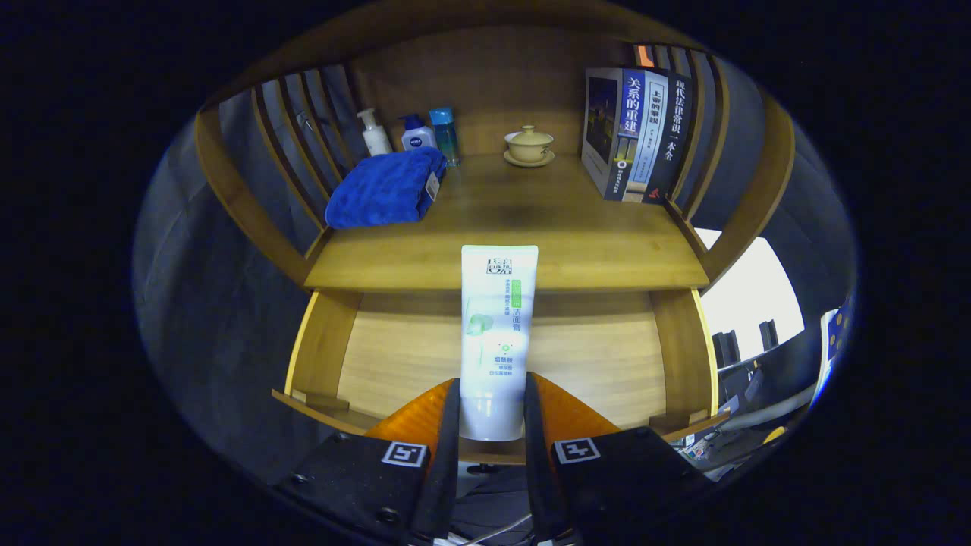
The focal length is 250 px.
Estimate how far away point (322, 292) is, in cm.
31.6
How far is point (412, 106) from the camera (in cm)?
36.7
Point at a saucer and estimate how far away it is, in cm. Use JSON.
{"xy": [507, 156], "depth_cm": 43.4}
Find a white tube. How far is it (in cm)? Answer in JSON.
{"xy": [497, 266], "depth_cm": 14.3}
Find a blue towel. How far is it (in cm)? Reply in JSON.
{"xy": [379, 198], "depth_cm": 32.0}
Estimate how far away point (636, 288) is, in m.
0.262
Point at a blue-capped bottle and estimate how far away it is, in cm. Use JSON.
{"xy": [440, 114], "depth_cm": 34.5}
